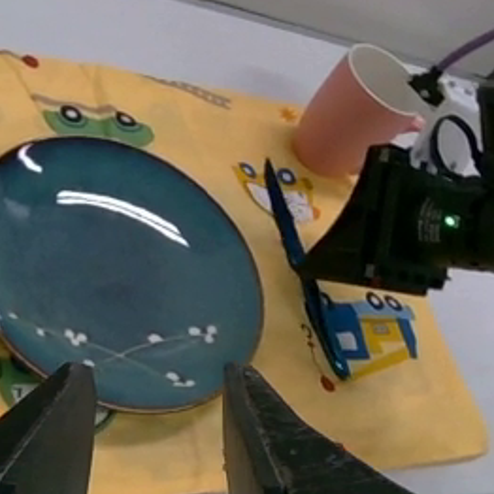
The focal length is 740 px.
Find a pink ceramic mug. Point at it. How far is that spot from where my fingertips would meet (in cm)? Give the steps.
Where the fingertips would meet: at (153, 375), depth ≈ 14.9 cm
Pink ceramic mug: at (362, 106), depth ≈ 60.9 cm
Forward = object depth − fingertip depth = 60.9 − 14.9 = 46.0 cm
Right of the fingertips ≈ 15.5 cm
Down from the fingertips ≈ -17.2 cm
Distance = √(forward² + right² + down²) = √(46.0² + 15.5² + (-17.2)²) = 51.5 cm
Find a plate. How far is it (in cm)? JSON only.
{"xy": [104, 264], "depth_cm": 50.2}
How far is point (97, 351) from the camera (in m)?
0.46
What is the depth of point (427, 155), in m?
0.50
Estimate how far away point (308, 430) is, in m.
0.10
